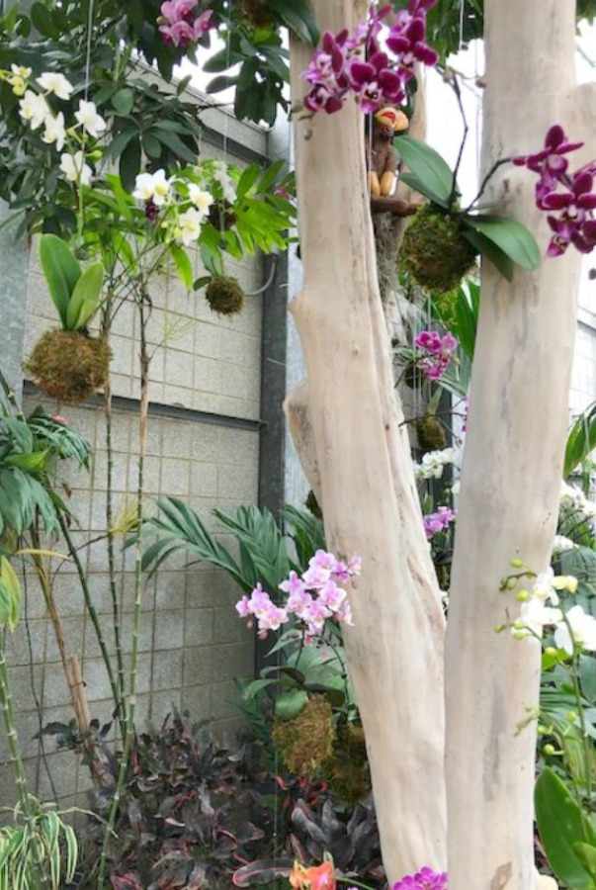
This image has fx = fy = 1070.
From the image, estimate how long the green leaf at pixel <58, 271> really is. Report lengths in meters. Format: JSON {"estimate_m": 0.18}
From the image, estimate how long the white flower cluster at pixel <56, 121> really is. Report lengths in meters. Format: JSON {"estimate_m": 0.27}
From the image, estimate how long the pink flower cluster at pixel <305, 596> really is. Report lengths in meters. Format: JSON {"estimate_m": 0.23}
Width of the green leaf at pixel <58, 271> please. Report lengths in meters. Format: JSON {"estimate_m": 0.07}
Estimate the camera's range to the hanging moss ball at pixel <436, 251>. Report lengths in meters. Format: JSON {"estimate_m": 1.74}
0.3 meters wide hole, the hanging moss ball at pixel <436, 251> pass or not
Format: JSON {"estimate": true}
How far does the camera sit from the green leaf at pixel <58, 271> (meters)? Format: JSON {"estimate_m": 2.08}
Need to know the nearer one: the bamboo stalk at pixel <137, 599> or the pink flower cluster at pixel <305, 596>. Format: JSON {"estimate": "pink flower cluster"}
